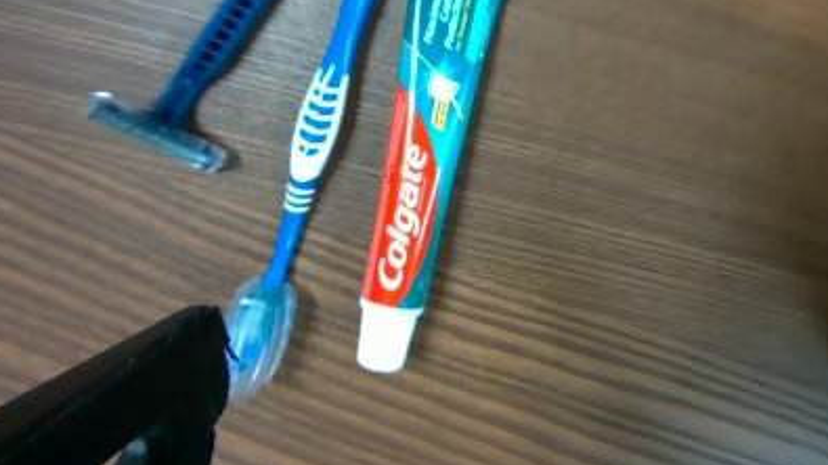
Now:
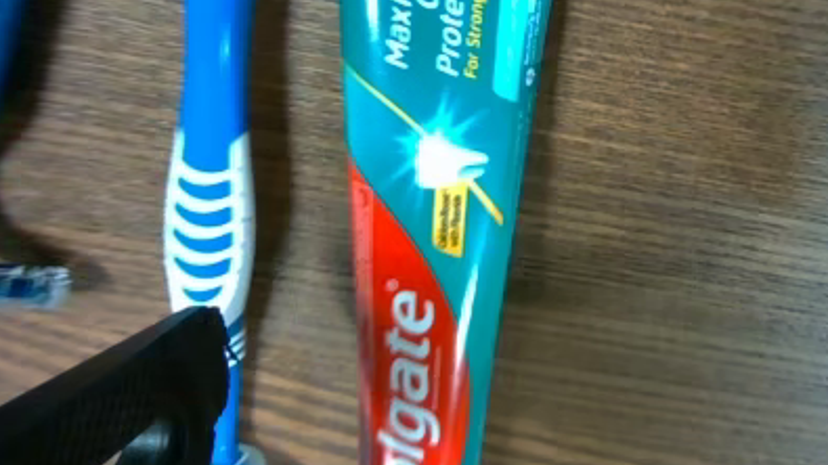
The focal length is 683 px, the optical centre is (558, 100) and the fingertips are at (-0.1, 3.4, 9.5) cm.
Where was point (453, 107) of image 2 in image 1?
[448, 62]
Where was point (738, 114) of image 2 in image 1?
[570, 90]
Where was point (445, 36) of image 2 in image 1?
[449, 32]
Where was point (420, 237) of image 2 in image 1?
[426, 120]
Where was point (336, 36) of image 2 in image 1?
[398, 34]
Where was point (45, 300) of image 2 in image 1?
[215, 160]
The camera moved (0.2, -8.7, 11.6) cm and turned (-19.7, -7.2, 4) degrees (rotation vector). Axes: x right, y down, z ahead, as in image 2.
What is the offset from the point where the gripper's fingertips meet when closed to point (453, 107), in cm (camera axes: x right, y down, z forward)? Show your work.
Match in image 1: (448, 62)
Lens distortion: small
With the camera's turn undone = (448, 62) rotated by (19.7, 7.2, -4) degrees = (519, -181)
Disparity in y = -181 - 107 = -288 px
Pixels from centre = -181 - 100 = -281 px
Depth = (focal length · move down - pixels from centre · move ahead) / disparity = (683 · (-8.7) - (-281) · 11.6) / (-288) = (-5942.1 - (-3259.6)) / (-288) = -2682.5 / (-288) = 9.3 cm
Right of the camera = (x - centre x) · depth / focal length = (453 - 558) · 9.3 / 683 = -1.4 cm
Down from the camera = (y - centre y) · depth / focal length = (107 - 100) · 9.3 / 683 = 0.1 cm
From the fingertips = (right, down, depth) - fingertips = (-1.4, 0.1, 9.3) - (-0.1, 3.4, 9.5) = (-1.3, -3.3, -0.2) cm
Between the fingers? no
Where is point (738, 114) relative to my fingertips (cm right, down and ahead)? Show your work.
Match in image 1: (570, 90)
Lens distortion: small
With the camera's turn undone = (570, 90) rotated by (19.7, 7.2, -4) degrees = (652, -162)
Disparity in y = -162 - 114 = -276 px
Pixels from centre = -162 - 100 = -262 px
Depth = (focal length · move down - pixels from centre · move ahead) / disparity = (683 · (-8.7) - (-262) · 11.6) / (-276) = (-5942.1 - (-3039.2)) / (-276) = -2902.9 / (-276) = 10.5 cm
Right of the camera = (x - centre x) · depth / focal length = (738 - 558) · 10.5 / 683 = 2.8 cm
Down from the camera = (y - centre y) · depth / focal length = (114 - 100) · 10.5 / 683 = 0.2 cm
From the fingertips = (right, down, depth) - fingertips = (2.8, 0.2, 10.5) - (-0.1, 3.4, 9.5) = (2.9, -3.2, 1.0) cm
Between the fingers? no
